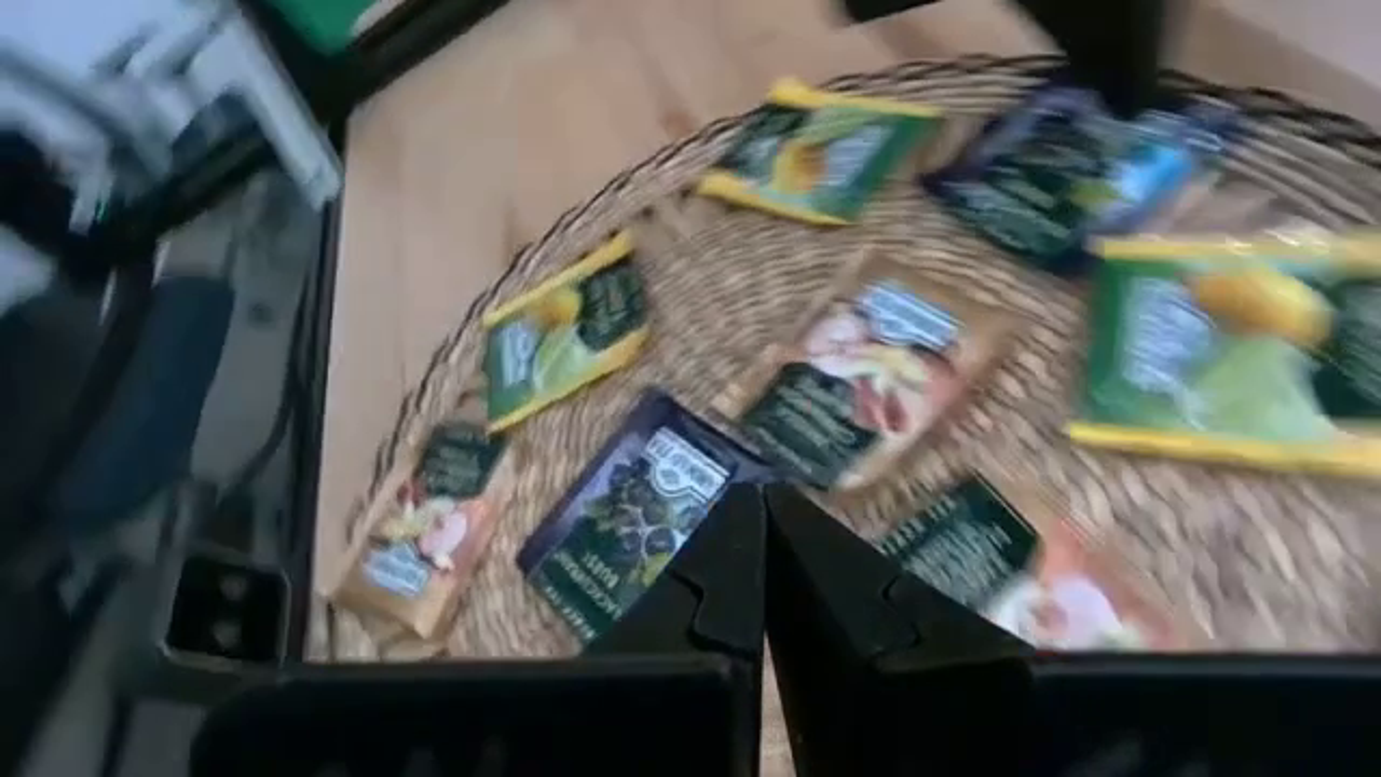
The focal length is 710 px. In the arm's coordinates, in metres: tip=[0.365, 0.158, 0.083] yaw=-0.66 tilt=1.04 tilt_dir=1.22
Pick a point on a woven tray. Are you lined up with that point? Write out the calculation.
Woven tray: at (1254, 542)
Going straight down, the gripper lands at: (898, 641)
Error right in the picture ≈ 0.078 m
Error up in the picture ≈ 0.012 m
Picture right, in the arm's axes = (cos(yaw), sin(yaw)) = (cos(-0.66), sin(-0.66)) = (0.790, -0.613)
Picture up, in the arm's axes = (-sin(yaw), cos(yaw)) = (0.613, 0.790)
Move = error right × picture right + error up × picture up = 0.078 × (0.790, -0.613) + 0.012 × (0.613, 0.790) = (0.069, -0.038) m
Goal = tip + move = (0.365, 0.158) + (0.069, -0.038) = (0.434, 0.120) m
Distance to move = √(0.069² + (-0.038)²) = 0.079 m
Lined up (within 0.02 m)? 0.079 ≥ 0.02, so no
